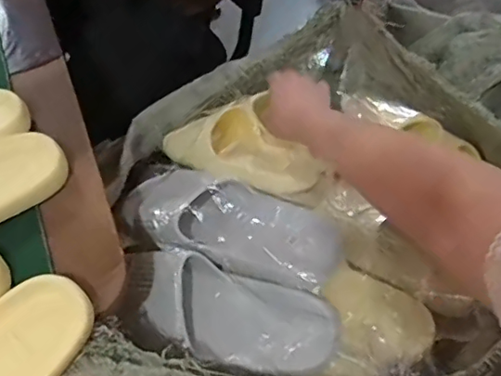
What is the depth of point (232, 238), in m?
0.602
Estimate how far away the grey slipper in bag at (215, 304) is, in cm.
59.1
